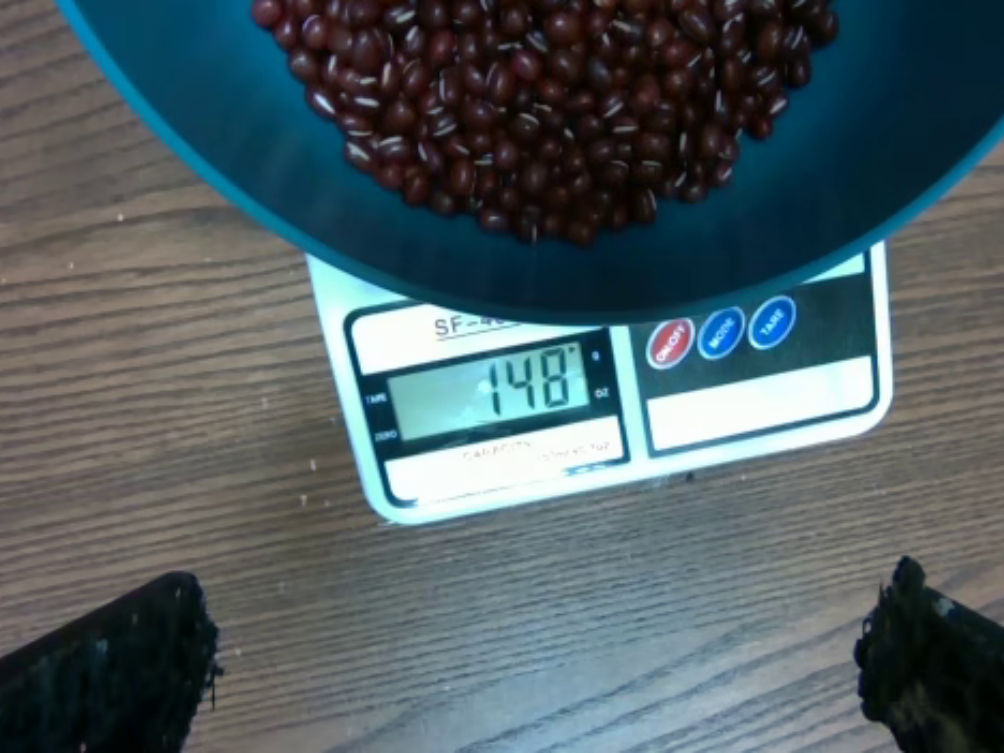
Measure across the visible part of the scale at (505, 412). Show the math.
True size ≈ 15.3 cm
Edge pixels: (340, 391), (891, 378)
Size in pixels = √((891 - 340)² + (391 - 378)²) = 551 px
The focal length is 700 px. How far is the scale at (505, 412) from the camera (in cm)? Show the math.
Depth = focal length × true size / size in pixels = 700 × 15.3 / 551 = 19.4 cm
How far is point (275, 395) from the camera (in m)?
0.202
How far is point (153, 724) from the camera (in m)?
0.084
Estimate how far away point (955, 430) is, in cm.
21.7
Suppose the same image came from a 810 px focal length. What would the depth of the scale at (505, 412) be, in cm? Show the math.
Depth = focal length × true size / size in pixels = 810 × 15.3 / 551 = 22.5 cm
